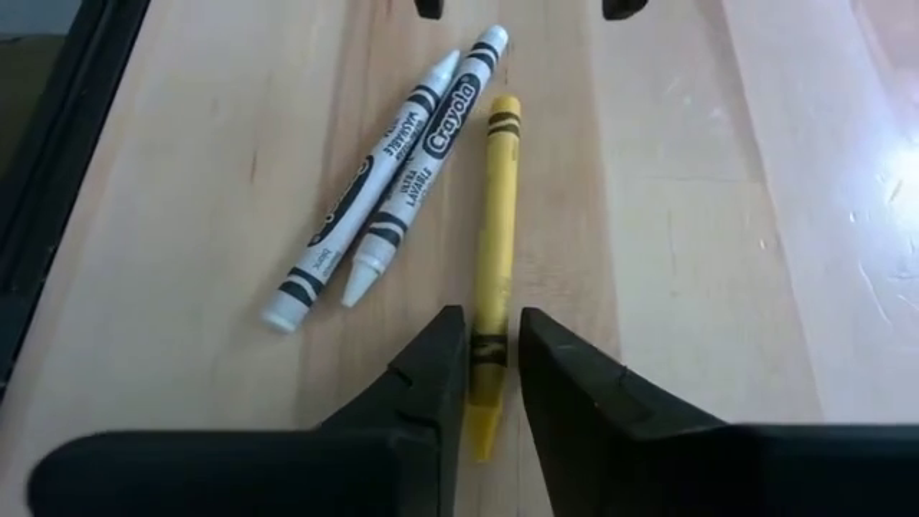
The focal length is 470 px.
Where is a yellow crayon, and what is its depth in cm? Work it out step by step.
Location: (496, 216)
Endpoints: (481, 461), (506, 95)
Apparent size = sqrt((506 - 481)^2 + (461 - 95)^2) = 367 px
Physical size: about 9.3 cm
Depth = focal length * physical size / apparent size = 470 * 9.3 / 367 = 11.9 cm
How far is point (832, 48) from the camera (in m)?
0.15
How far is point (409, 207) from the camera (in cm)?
11.6
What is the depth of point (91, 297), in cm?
11.1
